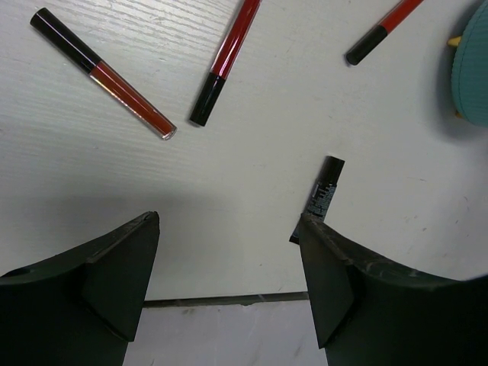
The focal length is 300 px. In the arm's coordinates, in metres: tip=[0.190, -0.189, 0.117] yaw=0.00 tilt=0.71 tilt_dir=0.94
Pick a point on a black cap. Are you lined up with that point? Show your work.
Black cap: at (44, 22)
Where the gripper would land, going straight down: (173, 168)
Gap right in the picture ≈ -0.071 m
Gap up in the picture ≈ 0.098 m
Picture right, in the arm's axes = (cos(yaw), sin(yaw)) = (cos(0.00), sin(0.00)) = (1.000, 0.000)
Picture up, in the arm's axes = (-sin(yaw), cos(yaw)) = (0.000, 1.000)
Move = gap right × picture right + gap up × picture up = -0.071 × (1.000, 0.000) + 0.098 × (0.000, 1.000) = (-0.071, 0.098) m
Target = tip + move = (0.190, -0.189) + (-0.071, 0.098) = (0.119, -0.091) m
Length of the move = √((-0.071)² + 0.098²) = 0.121 m
Lined up (within 0.02 m)? 0.121 ≥ 0.02, so no
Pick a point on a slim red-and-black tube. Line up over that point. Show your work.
Slim red-and-black tube: at (367, 47)
Where the gripper would land, going straight down: (173, 168)
Gap right in the picture ≈ 0.173 m
Gap up in the picture ≈ 0.095 m
Picture right, in the arm's axes = (cos(yaw), sin(yaw)) = (cos(0.00), sin(0.00)) = (1.000, 0.000)
Picture up, in the arm's axes = (-sin(yaw), cos(yaw)) = (0.000, 1.000)
Move = gap right × picture right + gap up × picture up = 0.173 × (1.000, 0.000) + 0.095 × (0.000, 1.000) = (0.173, 0.095) m
Target = tip + move = (0.190, -0.189) + (0.173, 0.095) = (0.363, -0.094) m
Length of the move = √(0.173² + 0.095²) = 0.197 m
Lined up before moving (within 0.02 m)? 0.197 ≥ 0.02, so no
